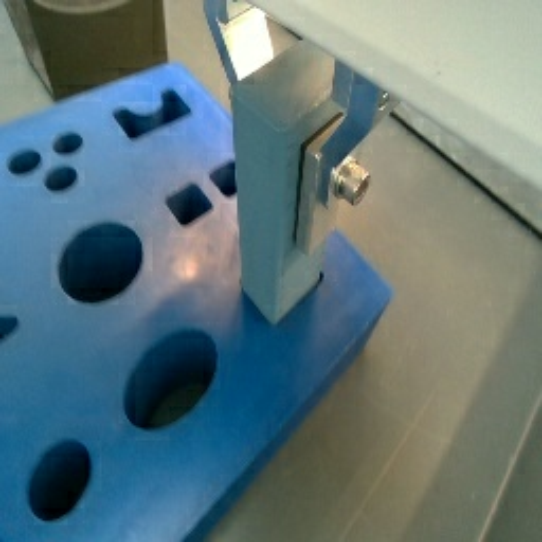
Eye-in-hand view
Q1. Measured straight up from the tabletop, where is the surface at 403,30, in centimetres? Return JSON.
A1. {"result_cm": 17.1}

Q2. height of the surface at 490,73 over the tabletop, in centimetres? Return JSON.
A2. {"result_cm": 17.2}

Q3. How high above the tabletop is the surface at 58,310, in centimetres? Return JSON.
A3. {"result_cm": 5.0}

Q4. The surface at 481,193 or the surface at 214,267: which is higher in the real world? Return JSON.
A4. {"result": "surface at 214,267"}

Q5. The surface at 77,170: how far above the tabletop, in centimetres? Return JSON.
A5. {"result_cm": 4.9}

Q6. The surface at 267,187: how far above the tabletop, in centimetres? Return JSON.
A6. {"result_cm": 11.5}

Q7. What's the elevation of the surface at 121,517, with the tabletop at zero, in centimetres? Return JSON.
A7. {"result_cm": 4.9}

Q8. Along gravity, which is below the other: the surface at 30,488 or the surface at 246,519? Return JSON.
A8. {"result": "surface at 246,519"}

